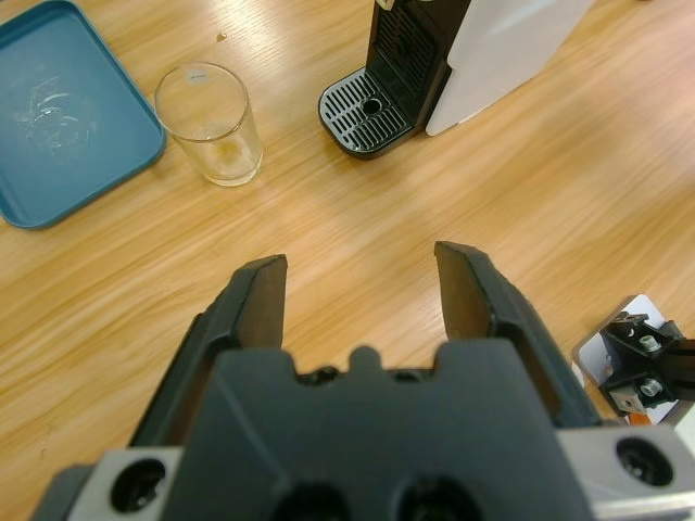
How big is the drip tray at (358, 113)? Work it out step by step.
Physical size: about 8.8 cm
Opposite edges: (335, 83), (387, 150)
Apparent size = sqrt((387 - 335)^2 + (150 - 83)^2) = 85 px
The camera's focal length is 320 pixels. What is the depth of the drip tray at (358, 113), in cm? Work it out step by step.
Distance from the camera = focal length * physical size / apparent size = 320 * 8.8 / 85 = 33.1 cm
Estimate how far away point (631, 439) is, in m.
0.048
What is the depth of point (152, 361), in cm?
29.1
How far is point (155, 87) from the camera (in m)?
0.335
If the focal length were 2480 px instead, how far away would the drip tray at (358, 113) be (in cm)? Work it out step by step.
Distance from the camera = focal length * physical size / apparent size = 2480 * 8.8 / 85 = 256.8 cm
